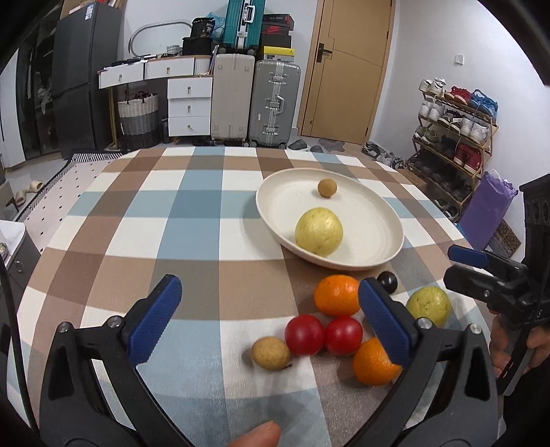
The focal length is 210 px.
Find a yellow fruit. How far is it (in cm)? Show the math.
Pixel: (319, 231)
Endpoints: (311, 251), (329, 209)
Apparent size = sqrt((329 - 311)^2 + (251 - 209)^2) = 46 px
Real size ≈ 4.4 cm
Distance = focal length * real size / apparent size = 210 * 4.4 / 46 = 20.1 cm
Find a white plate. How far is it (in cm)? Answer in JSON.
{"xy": [373, 230], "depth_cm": 26.5}
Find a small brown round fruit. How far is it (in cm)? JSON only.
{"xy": [270, 352], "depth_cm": 11.6}
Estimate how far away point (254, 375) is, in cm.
11.9
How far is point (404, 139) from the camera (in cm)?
172.8
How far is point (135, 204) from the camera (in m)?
0.249
